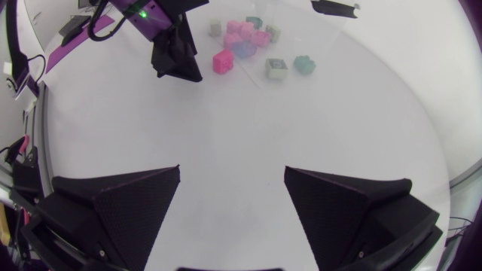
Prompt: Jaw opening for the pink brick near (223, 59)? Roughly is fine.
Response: 3 centimetres.

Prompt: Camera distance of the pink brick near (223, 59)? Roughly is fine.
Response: 26 centimetres.

